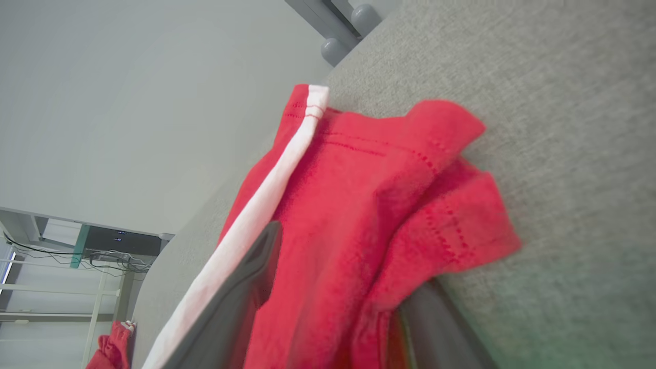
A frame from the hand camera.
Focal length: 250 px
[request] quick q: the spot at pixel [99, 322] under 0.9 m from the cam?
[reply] no
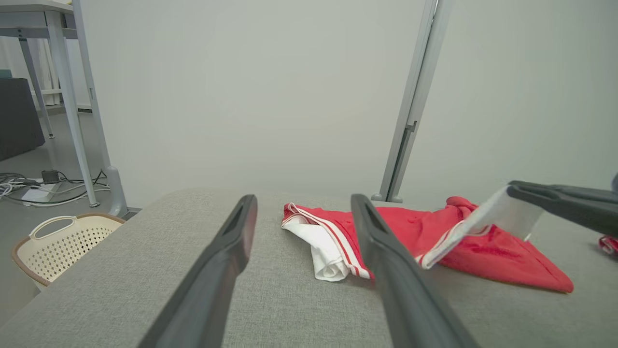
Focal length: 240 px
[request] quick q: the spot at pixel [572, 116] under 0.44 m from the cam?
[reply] no
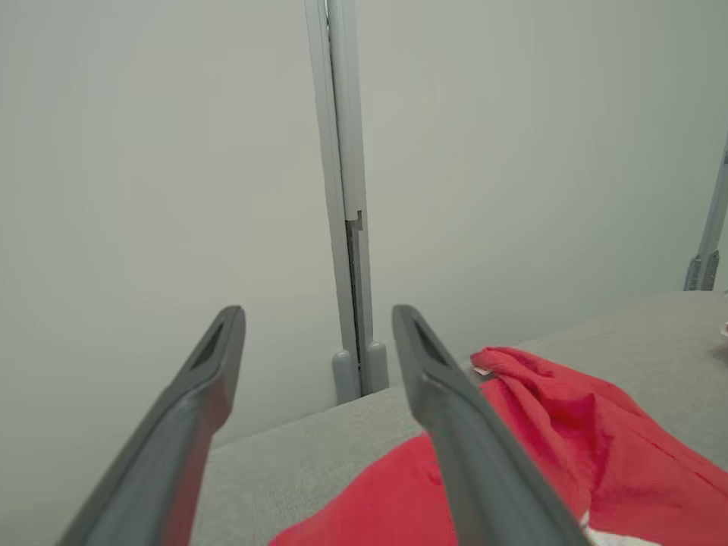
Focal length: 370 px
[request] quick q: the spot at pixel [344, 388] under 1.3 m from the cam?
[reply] yes
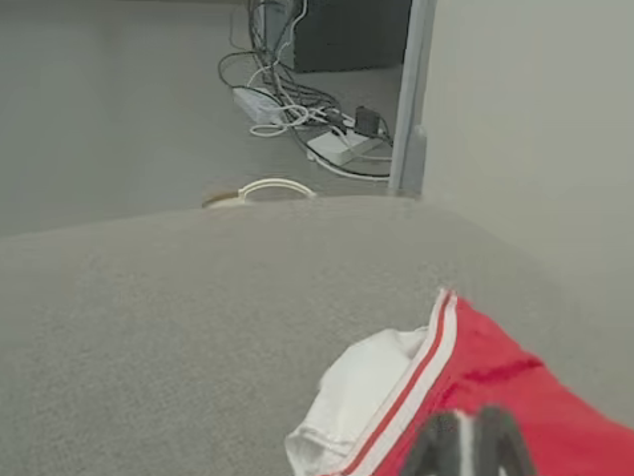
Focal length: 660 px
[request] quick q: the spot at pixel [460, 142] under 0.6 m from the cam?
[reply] no
